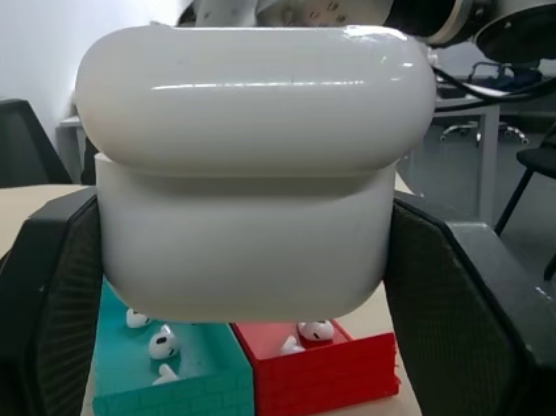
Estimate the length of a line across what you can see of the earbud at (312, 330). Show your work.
Physical span ≈ 2.2 cm
Edges: (298, 330), (333, 330)
Span in the image = 333 - 298 = 35 px
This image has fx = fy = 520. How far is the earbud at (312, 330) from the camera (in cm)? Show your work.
Depth = focal length * physical span / span in the image = 520 * 2.2 / 35 = 32.7 cm
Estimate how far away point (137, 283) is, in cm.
8.6
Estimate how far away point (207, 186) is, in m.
0.082
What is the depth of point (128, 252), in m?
0.086
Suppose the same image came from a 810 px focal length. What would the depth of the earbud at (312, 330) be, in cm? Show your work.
Depth = focal length * physical span / span in the image = 810 * 2.2 / 35 = 50.9 cm
